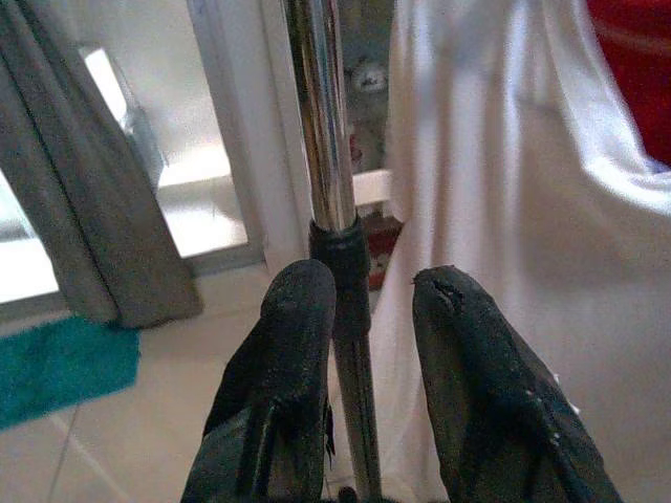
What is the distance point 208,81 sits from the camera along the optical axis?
102.2 centimetres

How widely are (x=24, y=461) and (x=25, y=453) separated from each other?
0.020 meters

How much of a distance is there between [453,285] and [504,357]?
22 millimetres

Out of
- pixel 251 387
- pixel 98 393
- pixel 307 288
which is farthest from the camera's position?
pixel 98 393

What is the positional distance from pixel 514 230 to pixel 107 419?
0.997 m

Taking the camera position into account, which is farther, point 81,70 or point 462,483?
point 81,70

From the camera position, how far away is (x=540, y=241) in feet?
1.020

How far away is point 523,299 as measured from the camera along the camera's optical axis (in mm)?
342

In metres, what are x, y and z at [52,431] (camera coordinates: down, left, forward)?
(0.403, 0.646, 0.942)

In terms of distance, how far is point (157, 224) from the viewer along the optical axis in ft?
3.173

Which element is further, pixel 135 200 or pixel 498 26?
pixel 135 200

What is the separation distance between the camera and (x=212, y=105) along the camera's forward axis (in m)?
1.102

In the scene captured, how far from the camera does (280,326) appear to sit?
0.072 metres

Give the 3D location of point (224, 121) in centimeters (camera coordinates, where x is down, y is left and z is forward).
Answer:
(-33.3, 29.4, 107.2)

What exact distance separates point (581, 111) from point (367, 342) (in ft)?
0.586

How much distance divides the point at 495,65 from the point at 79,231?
93.9cm

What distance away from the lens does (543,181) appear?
282mm

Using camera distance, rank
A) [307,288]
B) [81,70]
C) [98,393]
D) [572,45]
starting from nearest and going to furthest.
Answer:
1. [307,288]
2. [572,45]
3. [81,70]
4. [98,393]

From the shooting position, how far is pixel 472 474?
66 mm

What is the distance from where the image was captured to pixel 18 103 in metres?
0.760

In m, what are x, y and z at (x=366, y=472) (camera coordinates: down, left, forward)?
(0.164, -0.019, 0.313)

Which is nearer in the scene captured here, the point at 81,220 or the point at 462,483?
the point at 462,483
